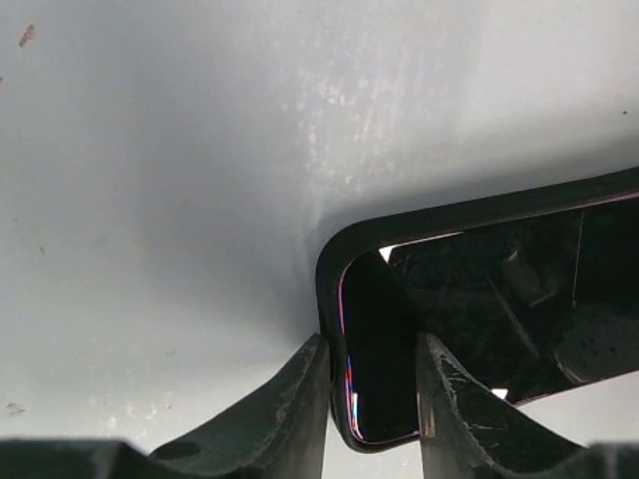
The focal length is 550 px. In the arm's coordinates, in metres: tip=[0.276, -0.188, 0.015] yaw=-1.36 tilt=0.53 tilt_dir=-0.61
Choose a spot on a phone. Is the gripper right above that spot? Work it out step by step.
Phone: pixel (558, 288)
Where the gripper would land: (372, 347)
Offset right in the image: about 0.060 m
Offset up in the image: about 0.005 m
Image right, in the arm's axes = (cos(yaw), sin(yaw)) = (cos(-1.36), sin(-1.36)) = (0.209, -0.978)
Image up, in the arm's axes = (-sin(yaw), cos(yaw)) = (0.978, 0.209)
Move = offset right * image right + offset up * image up = 0.060 * (0.209, -0.978) + 0.005 * (0.978, 0.209) = (0.017, -0.058) m
New position = tip + move = (0.276, -0.188) + (0.017, -0.058) = (0.293, -0.246) m
Length of the move = sqrt(0.017^2 + (-0.058)^2) = 0.060 m
Lined up (within 0.02 m)? 0.060 >= 0.02, so no
